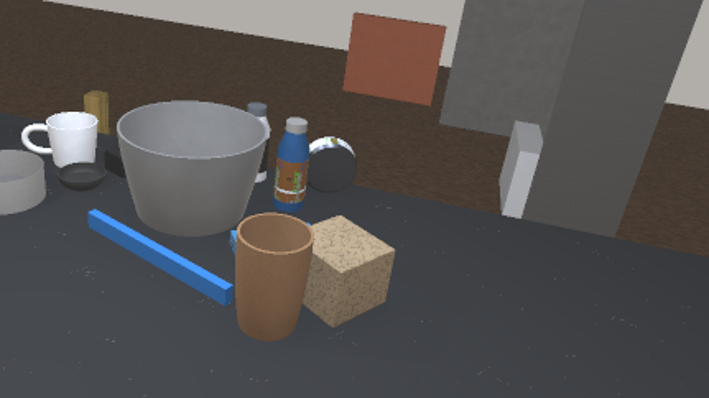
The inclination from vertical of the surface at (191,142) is 11°.
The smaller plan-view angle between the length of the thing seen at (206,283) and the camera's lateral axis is 31°.
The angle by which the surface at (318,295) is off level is 90°.
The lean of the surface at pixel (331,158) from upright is 0°.
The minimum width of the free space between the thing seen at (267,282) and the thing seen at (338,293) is 0.015m.
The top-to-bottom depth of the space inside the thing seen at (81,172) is 0.014m.
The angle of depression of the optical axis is 27°.
